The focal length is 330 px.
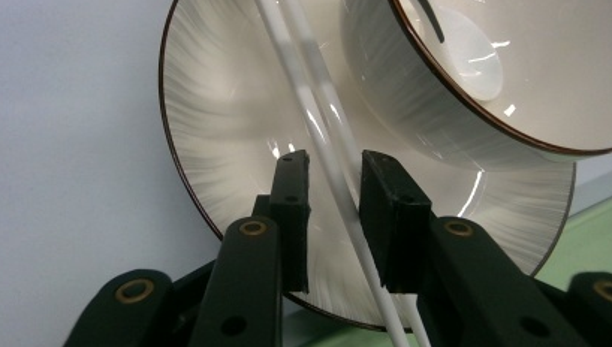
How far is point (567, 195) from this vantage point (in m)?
0.14

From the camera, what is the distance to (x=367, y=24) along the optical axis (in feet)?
0.31

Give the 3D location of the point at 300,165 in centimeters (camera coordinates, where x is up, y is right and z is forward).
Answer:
(0.2, -0.2, 9.4)

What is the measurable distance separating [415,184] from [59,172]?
0.416 ft

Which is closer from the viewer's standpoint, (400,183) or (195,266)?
(400,183)

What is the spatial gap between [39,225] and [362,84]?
0.13 meters

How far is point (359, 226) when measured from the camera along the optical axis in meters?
0.10

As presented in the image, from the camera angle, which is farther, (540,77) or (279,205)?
(540,77)

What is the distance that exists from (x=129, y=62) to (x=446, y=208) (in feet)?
0.51

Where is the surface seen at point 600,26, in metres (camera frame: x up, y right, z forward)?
(0.057, 0.113, 0.126)

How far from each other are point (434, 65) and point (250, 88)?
3.20 inches

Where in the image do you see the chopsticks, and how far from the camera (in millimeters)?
[314,112], 104 millimeters

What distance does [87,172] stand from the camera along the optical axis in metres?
0.12

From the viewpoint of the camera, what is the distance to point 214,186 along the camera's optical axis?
4.40 inches

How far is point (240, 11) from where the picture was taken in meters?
0.14

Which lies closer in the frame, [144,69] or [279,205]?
[279,205]

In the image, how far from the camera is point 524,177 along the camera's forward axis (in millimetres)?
151

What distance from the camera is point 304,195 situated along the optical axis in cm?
7.9
